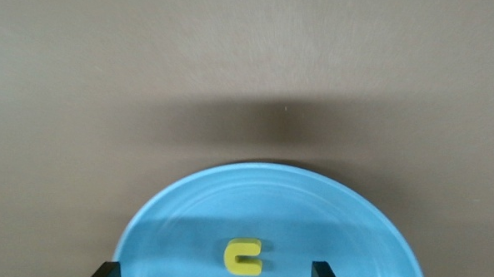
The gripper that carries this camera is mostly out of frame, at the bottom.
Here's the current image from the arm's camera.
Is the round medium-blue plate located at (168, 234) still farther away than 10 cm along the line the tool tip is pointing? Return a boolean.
False
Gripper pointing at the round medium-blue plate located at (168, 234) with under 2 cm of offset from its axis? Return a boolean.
False
